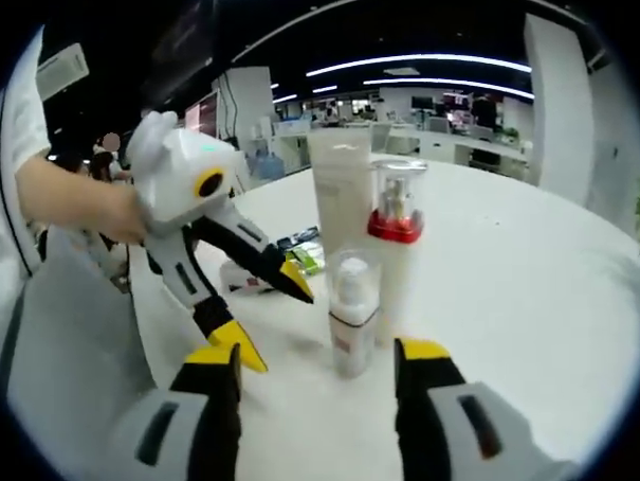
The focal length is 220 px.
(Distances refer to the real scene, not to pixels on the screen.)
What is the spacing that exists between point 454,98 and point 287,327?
519.3cm

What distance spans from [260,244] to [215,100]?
2.197 ft

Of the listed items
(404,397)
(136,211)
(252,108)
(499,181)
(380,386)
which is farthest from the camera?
(252,108)

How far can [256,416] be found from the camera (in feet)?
0.46

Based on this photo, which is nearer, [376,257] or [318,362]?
[376,257]

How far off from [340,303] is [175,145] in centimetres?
14.7

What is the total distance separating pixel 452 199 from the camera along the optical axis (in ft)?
1.61

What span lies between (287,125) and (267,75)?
6.096ft

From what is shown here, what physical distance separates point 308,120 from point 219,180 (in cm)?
376.8

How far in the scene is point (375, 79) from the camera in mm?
4203

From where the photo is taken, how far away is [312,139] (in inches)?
6.56

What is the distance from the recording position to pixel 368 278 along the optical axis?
0.13 m

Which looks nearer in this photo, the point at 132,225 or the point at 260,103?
the point at 132,225

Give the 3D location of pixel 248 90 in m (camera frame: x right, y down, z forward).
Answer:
(-1.485, -3.131, 3.679)

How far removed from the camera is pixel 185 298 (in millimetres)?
134

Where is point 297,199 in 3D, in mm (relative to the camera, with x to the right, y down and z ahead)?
(-58, -107, 577)

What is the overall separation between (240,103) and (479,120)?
15.220 feet

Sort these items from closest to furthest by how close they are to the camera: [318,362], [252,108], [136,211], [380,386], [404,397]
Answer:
[404,397] < [136,211] < [380,386] < [318,362] < [252,108]

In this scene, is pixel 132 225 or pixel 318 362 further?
pixel 318 362

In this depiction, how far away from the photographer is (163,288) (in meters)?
0.30

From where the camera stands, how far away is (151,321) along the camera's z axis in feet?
0.78

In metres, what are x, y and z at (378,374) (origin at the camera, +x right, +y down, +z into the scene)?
(0.053, 0.121, 0.170)

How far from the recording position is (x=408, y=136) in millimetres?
2218
